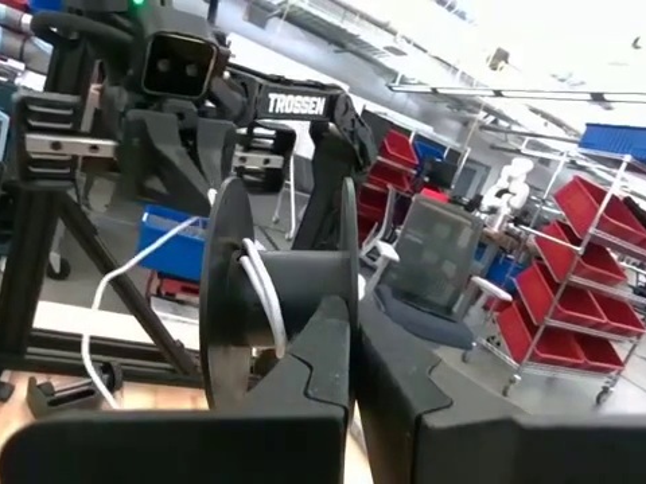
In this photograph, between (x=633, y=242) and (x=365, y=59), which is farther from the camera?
(x=365, y=59)

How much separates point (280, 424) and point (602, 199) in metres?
3.492

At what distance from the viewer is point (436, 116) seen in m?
5.324

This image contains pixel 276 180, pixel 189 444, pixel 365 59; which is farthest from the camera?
pixel 365 59

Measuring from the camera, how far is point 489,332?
346.2 centimetres

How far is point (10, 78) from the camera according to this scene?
186.4cm

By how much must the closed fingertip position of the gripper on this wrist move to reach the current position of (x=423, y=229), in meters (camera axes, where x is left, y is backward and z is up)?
(-0.624, -2.669, 0.099)

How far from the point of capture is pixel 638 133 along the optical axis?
2.807 meters

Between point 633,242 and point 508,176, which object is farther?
point 508,176

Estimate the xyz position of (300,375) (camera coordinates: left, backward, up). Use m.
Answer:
(0.003, -0.066, -0.020)

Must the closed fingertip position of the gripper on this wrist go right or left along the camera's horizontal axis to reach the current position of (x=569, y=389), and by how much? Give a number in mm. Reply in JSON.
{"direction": "right", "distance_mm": 1958}

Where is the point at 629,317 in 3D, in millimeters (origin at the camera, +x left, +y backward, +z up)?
(-2332, -3368, -581)

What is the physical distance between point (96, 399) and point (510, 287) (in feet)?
11.084

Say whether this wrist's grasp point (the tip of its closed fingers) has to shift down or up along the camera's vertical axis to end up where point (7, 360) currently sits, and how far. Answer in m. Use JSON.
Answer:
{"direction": "down", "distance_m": 0.125}

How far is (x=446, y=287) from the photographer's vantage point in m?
2.658

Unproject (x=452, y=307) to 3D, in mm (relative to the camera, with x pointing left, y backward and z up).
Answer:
(-773, -2623, -390)

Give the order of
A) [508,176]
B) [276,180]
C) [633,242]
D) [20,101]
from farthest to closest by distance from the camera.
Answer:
1. [508,176]
2. [633,242]
3. [276,180]
4. [20,101]

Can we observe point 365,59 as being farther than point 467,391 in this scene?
Yes

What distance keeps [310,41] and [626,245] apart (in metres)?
3.729

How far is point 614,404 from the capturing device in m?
3.637

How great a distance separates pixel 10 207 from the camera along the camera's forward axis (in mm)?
2362

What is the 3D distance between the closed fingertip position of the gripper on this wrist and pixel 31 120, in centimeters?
24.2

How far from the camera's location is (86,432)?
0.107 ft

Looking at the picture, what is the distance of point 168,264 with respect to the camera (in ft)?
6.497

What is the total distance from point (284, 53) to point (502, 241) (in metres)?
3.153

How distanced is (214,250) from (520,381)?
3.684 metres

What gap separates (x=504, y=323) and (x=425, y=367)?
140.21 inches
